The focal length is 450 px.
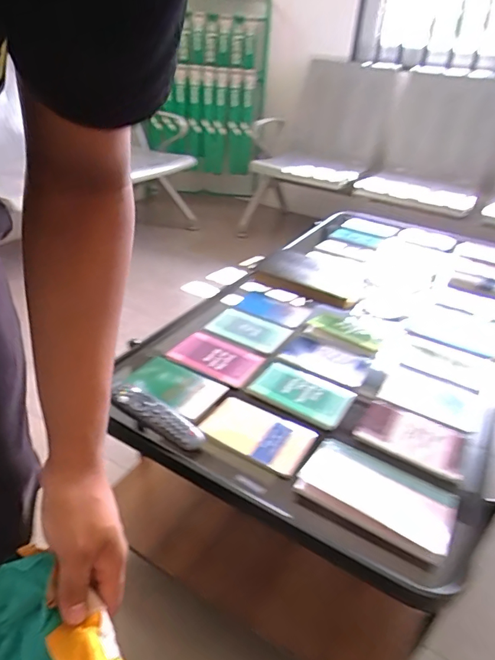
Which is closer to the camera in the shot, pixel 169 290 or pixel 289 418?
pixel 289 418

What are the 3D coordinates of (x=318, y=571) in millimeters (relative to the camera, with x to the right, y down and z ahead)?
(144, 488, 915)

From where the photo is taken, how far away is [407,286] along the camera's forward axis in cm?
122.1

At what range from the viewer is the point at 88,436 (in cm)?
36.9

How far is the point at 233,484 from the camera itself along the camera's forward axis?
57.9cm

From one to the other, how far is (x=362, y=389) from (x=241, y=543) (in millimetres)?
487

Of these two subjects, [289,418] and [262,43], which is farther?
[262,43]

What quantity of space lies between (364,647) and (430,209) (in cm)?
154.3

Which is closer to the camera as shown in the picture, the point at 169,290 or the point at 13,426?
the point at 13,426

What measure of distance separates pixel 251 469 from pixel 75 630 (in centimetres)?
29.4

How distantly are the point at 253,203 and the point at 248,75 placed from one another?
0.662 m

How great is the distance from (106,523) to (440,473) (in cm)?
43.6

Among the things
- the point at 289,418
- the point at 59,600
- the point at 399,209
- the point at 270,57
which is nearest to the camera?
the point at 59,600

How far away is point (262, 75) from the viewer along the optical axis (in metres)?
2.483

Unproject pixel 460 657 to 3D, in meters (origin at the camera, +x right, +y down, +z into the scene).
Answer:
(0.378, 0.582, 0.805)

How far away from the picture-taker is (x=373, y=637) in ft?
2.712

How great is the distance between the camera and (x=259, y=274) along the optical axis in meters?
1.024

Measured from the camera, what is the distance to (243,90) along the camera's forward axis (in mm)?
2462

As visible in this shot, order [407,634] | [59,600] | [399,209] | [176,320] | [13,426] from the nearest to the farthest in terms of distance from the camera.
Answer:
[59,600], [13,426], [407,634], [176,320], [399,209]

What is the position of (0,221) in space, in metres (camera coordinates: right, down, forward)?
(-0.254, -0.112, 0.468)

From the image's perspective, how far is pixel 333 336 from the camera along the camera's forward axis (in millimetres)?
855

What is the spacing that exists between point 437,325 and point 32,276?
97.0 cm

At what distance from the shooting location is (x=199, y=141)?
2.565 meters
